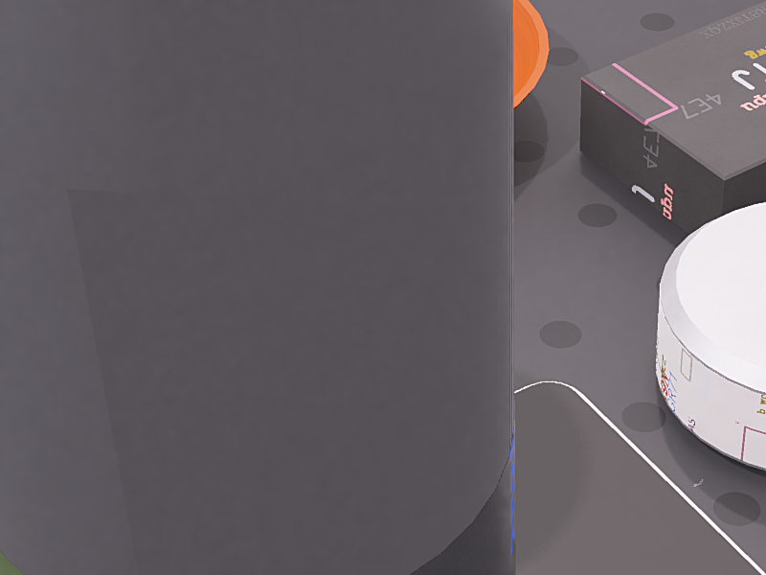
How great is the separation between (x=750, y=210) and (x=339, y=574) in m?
0.297

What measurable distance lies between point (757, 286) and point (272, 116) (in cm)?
31.2

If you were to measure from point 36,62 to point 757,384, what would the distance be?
30.2cm

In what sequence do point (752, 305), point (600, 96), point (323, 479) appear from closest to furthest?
point (323, 479)
point (752, 305)
point (600, 96)

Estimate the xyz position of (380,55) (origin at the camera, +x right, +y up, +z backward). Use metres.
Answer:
(0.000, 0.028, -0.229)

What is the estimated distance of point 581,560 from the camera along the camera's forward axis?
0.476m

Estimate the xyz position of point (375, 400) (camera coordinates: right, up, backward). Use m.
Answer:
(-0.001, -0.015, -0.255)

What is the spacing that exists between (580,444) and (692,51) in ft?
0.540

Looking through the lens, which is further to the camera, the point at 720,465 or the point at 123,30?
the point at 720,465

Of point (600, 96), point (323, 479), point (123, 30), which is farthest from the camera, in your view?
point (600, 96)

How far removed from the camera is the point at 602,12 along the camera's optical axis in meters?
0.691

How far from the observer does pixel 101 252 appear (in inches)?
9.08

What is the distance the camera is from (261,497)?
0.844 ft

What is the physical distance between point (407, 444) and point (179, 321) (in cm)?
4.3

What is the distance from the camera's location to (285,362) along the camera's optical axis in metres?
0.243

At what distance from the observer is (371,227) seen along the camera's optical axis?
0.237m

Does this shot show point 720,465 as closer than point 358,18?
No

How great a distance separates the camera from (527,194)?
0.609 metres

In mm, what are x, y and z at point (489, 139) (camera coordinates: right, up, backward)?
(14, 19, -250)

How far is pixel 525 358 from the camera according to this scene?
0.548 metres

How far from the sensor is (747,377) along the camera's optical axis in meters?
0.490

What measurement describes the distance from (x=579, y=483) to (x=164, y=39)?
0.298 meters
